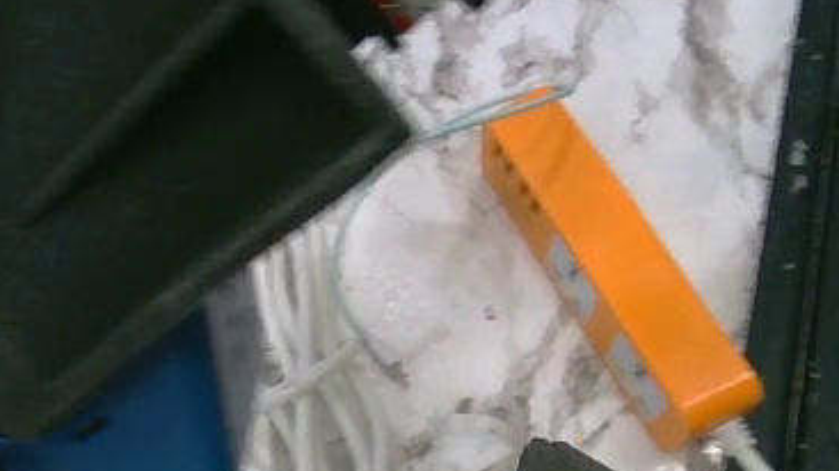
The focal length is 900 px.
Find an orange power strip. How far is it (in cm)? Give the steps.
Position in the image: (680, 369)
Opposite edges: (512, 118), (717, 426)
Size in pixels = √((717 − 512)² + (426 − 118)²) = 370 px
True size ≈ 15.0 cm
Distance from the camera = focal length × true size ÷ size in pixels = 900 × 15.0 ÷ 370 = 36.5 cm
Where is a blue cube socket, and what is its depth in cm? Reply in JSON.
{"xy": [161, 442], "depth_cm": 14.8}
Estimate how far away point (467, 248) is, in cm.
41.5
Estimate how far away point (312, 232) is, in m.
0.427
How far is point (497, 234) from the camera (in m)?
0.415
